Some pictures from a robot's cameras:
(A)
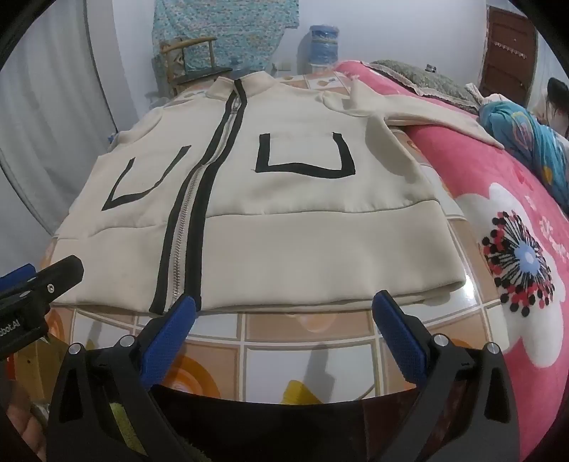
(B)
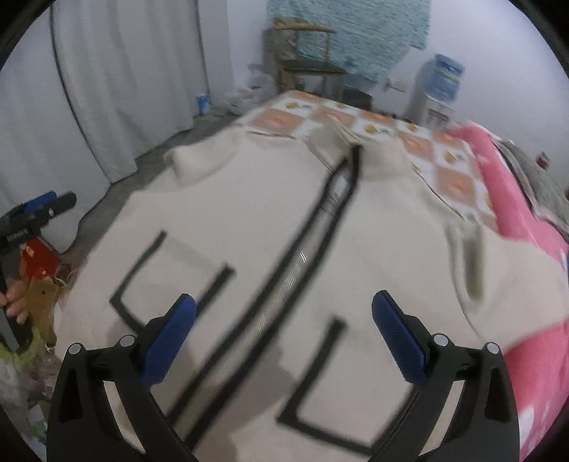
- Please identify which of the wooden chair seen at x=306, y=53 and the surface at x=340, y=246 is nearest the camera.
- The surface at x=340, y=246.
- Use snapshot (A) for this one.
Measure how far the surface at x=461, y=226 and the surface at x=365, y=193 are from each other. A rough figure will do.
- 11 cm.
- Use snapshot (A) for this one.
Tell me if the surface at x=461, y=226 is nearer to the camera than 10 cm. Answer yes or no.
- No.
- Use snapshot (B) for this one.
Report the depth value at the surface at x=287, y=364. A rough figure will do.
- 17 cm.
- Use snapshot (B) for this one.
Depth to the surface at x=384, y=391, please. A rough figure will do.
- 15 cm.
